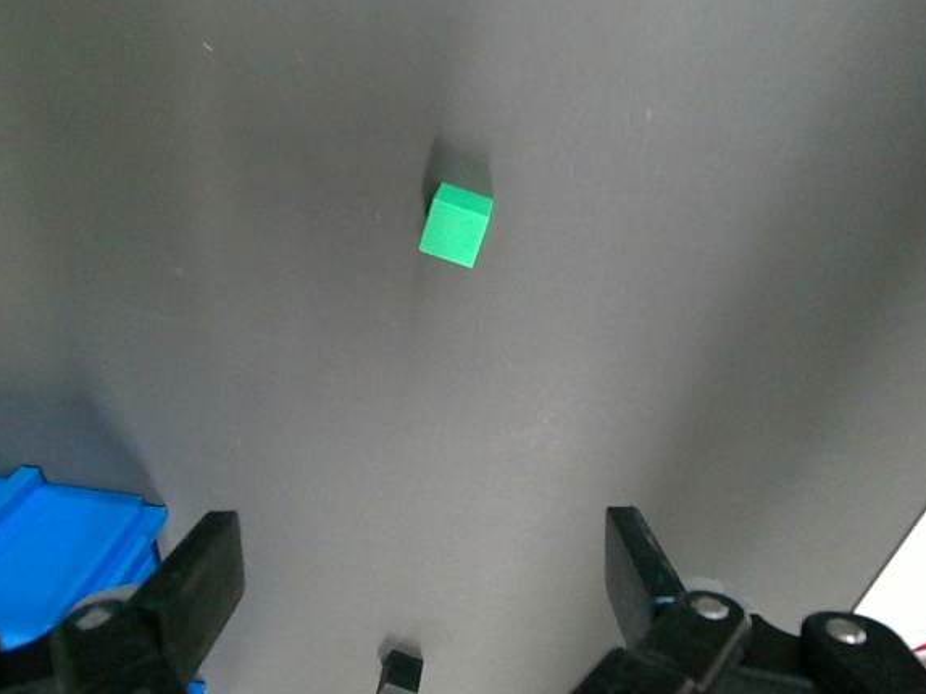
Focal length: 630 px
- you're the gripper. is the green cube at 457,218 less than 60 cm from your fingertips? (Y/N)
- Y.
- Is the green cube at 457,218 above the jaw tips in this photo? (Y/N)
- Y.
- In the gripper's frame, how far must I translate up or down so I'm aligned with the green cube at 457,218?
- 10.0 cm up.
